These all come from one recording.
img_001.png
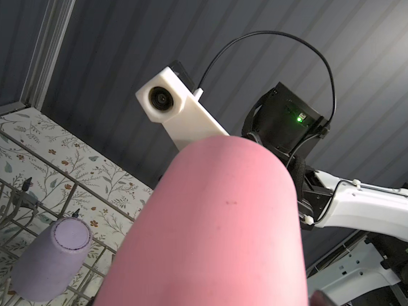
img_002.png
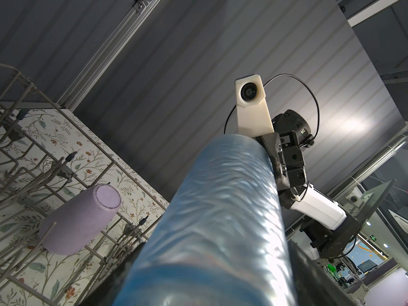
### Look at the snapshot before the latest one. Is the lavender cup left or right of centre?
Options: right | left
left

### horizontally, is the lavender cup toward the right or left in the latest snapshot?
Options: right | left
left

